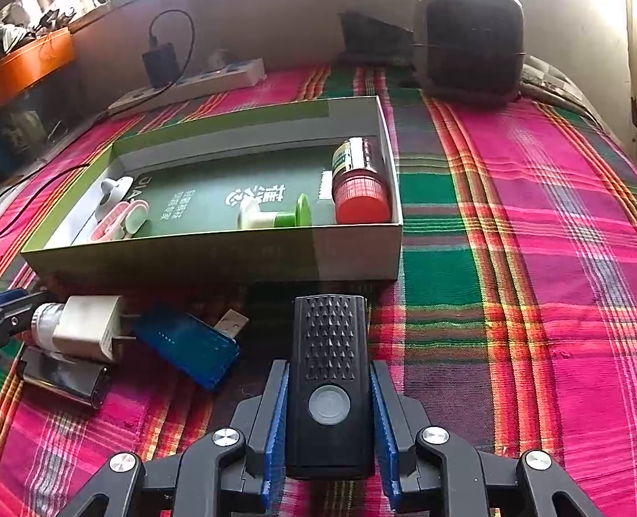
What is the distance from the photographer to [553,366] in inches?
4.69

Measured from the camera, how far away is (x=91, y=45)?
0.471 metres

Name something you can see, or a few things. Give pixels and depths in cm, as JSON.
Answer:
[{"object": "black remote", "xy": [331, 379], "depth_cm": 10.8}]

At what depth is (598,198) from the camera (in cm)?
19.6

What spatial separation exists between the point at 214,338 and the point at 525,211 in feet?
0.639

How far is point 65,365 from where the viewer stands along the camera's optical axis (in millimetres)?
139

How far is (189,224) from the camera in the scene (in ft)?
0.702

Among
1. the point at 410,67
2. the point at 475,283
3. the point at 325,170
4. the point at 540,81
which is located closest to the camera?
the point at 475,283

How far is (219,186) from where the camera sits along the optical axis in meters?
0.240

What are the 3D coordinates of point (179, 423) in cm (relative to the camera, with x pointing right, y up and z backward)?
(-5.9, -6.8, -12.4)

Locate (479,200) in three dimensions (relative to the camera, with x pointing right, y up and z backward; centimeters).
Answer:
(10.1, 3.8, -20.0)

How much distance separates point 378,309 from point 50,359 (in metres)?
0.179

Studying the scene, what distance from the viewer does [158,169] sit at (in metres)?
0.281

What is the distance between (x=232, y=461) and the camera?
0.071 metres

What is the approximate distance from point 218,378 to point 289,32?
0.529m

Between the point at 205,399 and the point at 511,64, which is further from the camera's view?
the point at 511,64

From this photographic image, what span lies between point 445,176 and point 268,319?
0.155m

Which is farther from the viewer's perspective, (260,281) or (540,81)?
(540,81)
